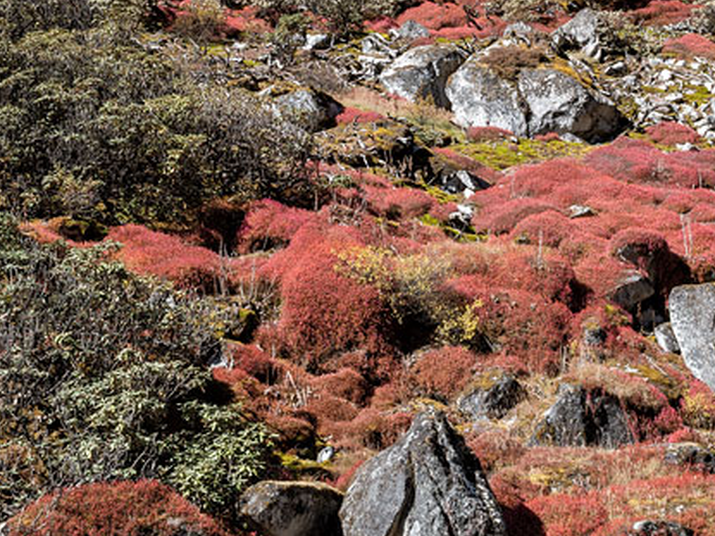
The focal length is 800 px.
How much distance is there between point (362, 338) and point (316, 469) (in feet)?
14.6

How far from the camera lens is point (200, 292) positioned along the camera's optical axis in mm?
17525

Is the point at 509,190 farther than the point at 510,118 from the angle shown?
No

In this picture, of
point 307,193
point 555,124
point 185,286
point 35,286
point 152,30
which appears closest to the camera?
point 35,286

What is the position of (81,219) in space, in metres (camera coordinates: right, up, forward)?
(-6.59, 1.22, 19.50)

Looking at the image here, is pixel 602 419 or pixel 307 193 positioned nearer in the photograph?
pixel 602 419

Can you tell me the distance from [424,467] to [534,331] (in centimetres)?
731

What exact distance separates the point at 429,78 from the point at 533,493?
1048 inches

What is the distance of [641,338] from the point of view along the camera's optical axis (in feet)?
57.4

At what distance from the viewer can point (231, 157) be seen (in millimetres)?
22993

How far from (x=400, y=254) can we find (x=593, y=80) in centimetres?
2124

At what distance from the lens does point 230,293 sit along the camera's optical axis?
17.9m

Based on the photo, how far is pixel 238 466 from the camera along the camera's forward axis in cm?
1079

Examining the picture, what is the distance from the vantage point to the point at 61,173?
64.8 feet

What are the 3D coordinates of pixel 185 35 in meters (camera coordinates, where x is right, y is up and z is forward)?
(-8.79, 11.97, 40.34)

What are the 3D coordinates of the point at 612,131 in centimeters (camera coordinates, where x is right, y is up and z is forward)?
(1076, 577, 3282)

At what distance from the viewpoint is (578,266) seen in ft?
62.9

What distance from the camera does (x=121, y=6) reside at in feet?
116

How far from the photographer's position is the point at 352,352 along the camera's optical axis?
16333 millimetres

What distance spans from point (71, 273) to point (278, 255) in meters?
5.91

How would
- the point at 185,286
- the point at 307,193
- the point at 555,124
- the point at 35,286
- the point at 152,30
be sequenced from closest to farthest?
1. the point at 35,286
2. the point at 185,286
3. the point at 307,193
4. the point at 555,124
5. the point at 152,30

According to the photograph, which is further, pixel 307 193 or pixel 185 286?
pixel 307 193

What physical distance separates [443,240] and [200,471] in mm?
12138
